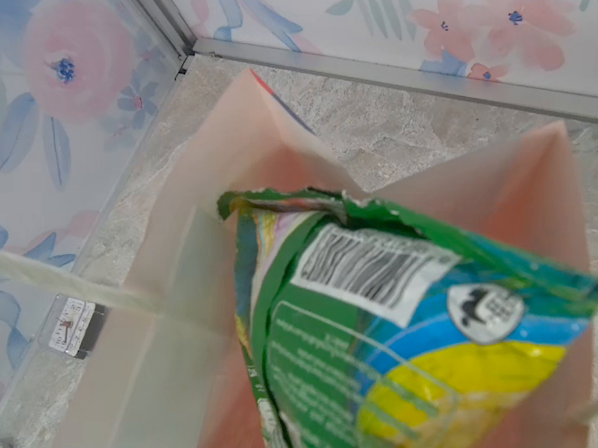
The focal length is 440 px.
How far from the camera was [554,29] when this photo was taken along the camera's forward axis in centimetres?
38.3

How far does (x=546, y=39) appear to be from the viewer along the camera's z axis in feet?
1.291

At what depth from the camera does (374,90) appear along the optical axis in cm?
49.3

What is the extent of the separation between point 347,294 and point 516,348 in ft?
0.095

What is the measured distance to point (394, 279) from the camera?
7.3cm

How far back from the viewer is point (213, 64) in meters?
0.603

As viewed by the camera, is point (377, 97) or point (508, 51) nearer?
point (508, 51)

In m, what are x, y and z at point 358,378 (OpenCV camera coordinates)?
(0.010, 0.024, 0.069)

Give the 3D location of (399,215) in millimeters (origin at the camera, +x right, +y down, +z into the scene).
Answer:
(20, -1, 84)

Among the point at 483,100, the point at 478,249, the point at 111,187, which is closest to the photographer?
the point at 478,249

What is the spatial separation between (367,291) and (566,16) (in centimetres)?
40.3

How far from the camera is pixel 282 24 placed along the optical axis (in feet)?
1.818

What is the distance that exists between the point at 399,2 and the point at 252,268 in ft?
1.365

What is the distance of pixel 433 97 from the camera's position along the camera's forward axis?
1.507 feet

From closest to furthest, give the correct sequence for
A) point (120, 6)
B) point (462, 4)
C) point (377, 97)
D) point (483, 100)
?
1. point (462, 4)
2. point (483, 100)
3. point (377, 97)
4. point (120, 6)

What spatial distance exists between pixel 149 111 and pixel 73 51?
0.394ft

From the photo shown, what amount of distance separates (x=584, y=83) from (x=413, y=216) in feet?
1.410

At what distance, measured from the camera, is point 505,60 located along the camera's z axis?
1.416 feet

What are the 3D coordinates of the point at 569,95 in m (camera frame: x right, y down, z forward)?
(0.262, -0.115, 0.412)

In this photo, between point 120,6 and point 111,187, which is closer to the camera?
point 120,6

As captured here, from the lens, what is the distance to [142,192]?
55.8cm

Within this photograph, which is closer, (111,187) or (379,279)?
(379,279)

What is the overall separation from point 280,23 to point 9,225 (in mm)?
386
